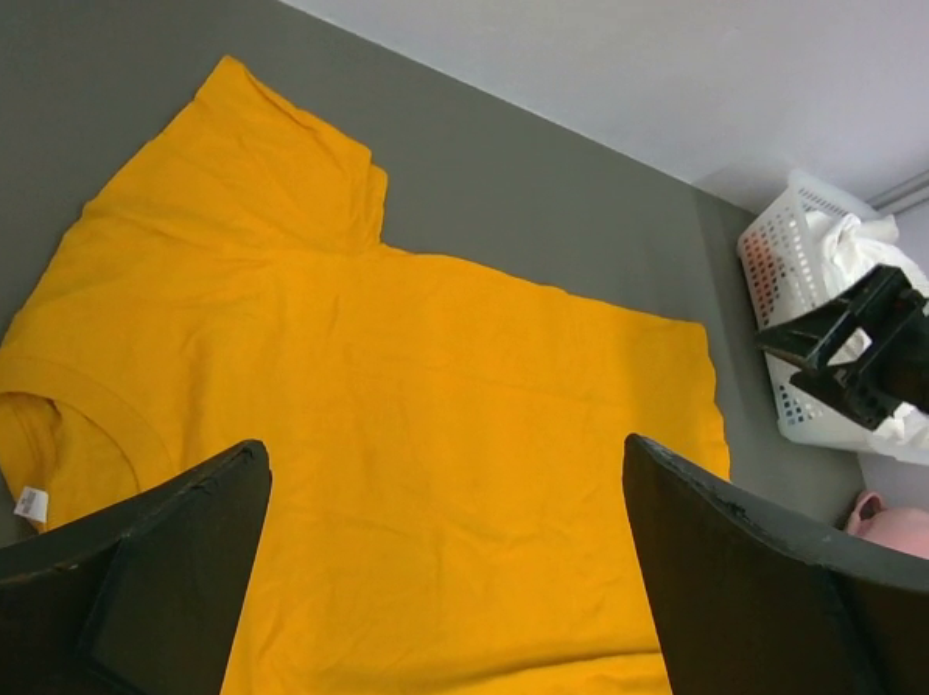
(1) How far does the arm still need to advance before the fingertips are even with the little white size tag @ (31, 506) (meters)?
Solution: Approximately 0.055 meters.
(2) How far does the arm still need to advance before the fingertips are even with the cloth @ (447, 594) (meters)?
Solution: Approximately 0.071 meters.
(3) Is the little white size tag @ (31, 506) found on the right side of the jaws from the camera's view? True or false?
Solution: False.
